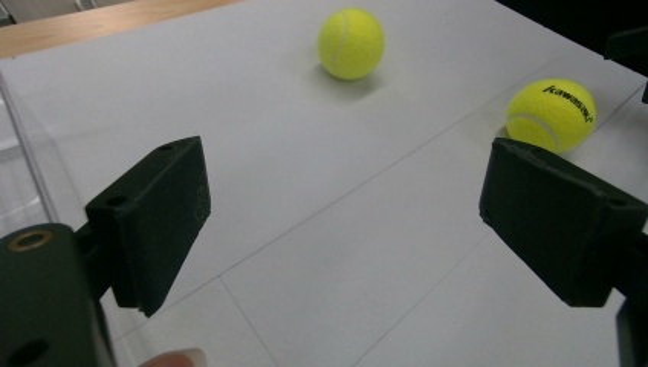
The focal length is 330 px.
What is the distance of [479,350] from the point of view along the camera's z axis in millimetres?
205

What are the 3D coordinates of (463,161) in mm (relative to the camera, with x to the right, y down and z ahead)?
(127, -20, 300)

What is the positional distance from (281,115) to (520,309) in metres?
0.241

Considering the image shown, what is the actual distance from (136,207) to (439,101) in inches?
13.12

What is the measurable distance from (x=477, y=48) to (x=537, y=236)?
0.417m

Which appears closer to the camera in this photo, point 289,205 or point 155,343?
point 155,343

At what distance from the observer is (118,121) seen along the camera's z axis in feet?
0.909

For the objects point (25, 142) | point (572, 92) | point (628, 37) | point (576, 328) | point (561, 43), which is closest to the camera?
point (25, 142)

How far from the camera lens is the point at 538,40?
457 millimetres

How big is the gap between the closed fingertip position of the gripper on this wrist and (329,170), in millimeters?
166

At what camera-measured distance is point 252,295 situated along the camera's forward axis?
8.11 inches

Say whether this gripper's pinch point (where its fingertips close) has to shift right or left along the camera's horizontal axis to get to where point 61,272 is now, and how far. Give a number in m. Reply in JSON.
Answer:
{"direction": "left", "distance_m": 0.048}

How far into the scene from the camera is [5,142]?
251mm

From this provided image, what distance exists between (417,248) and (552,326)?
0.100 metres

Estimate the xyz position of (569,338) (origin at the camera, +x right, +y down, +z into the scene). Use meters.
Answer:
(0.161, 0.102, 0.216)

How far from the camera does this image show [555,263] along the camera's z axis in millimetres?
75

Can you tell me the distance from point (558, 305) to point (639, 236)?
207 millimetres

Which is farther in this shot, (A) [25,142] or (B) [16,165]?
(B) [16,165]

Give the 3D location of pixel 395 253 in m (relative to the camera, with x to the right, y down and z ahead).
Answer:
(0.051, 0.049, 0.237)

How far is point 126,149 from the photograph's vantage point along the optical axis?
259mm

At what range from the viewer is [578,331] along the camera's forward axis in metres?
0.220

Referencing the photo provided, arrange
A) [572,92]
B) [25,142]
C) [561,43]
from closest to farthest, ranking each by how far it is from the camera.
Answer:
[25,142] → [572,92] → [561,43]

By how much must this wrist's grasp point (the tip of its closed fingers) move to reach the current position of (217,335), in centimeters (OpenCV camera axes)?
(-6.6, 9.2, 8.2)

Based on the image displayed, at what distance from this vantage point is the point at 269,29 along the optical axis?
38.8 cm

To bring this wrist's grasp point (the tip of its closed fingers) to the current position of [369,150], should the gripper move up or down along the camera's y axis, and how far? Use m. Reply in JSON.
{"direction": "up", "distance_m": 0.024}

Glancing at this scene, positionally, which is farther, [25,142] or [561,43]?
[561,43]

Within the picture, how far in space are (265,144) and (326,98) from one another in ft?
0.281
